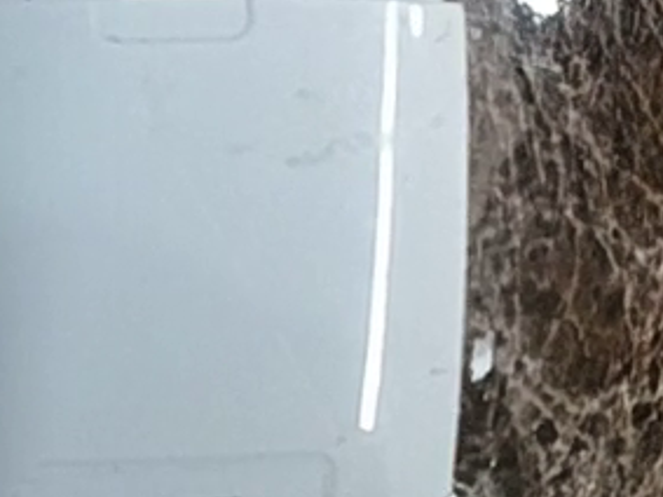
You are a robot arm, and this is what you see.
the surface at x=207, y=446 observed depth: 7 cm
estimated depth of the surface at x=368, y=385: 7 cm
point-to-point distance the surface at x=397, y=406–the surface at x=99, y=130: 4 cm
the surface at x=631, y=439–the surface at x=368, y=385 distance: 5 cm
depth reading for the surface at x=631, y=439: 11 cm
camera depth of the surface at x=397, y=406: 8 cm
